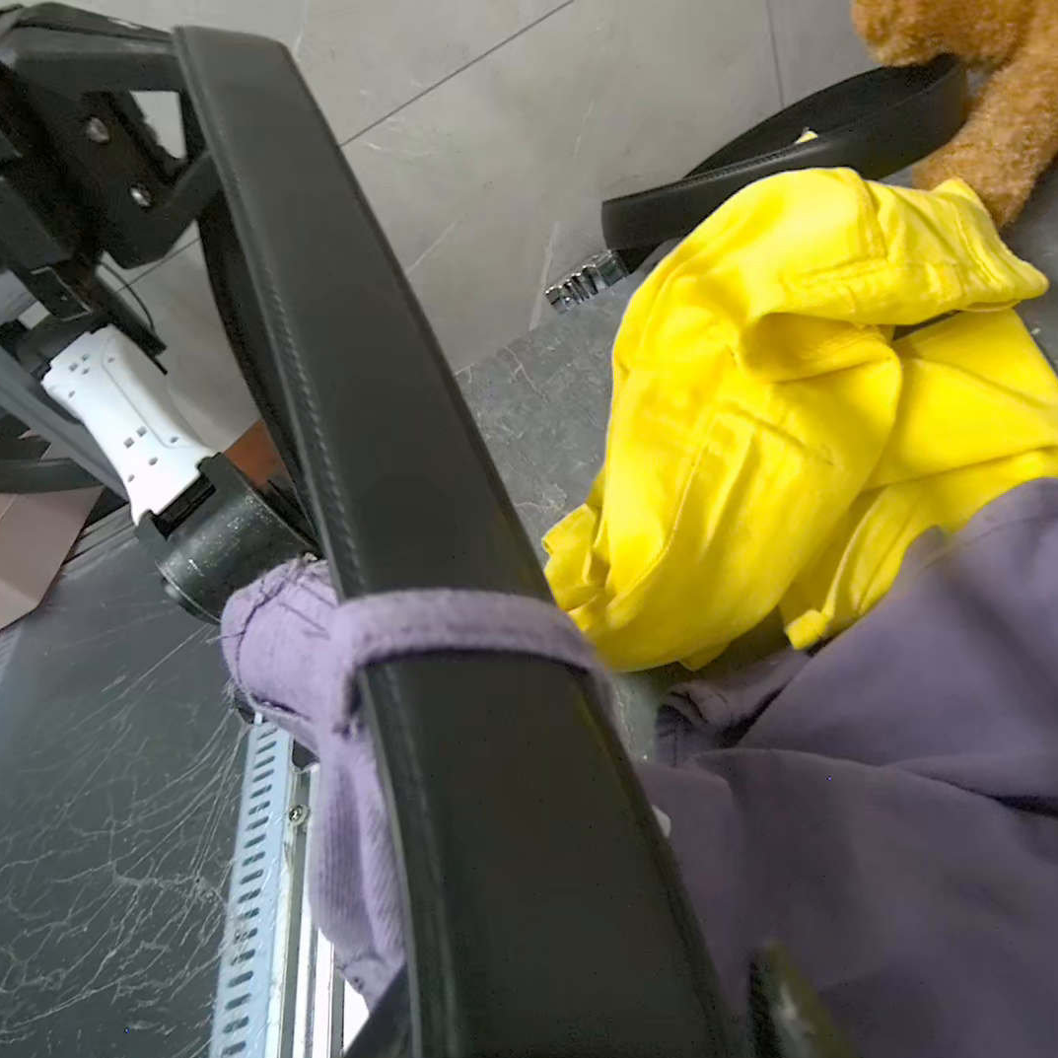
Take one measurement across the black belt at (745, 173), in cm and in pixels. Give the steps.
Actual size ≈ 26.1 cm
Edges: (603, 227), (964, 91)
Apparent size = √((964 − 603)² + (227 − 91)²) = 386 px
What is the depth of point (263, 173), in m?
0.14
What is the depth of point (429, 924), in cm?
7.1
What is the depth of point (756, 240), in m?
0.37
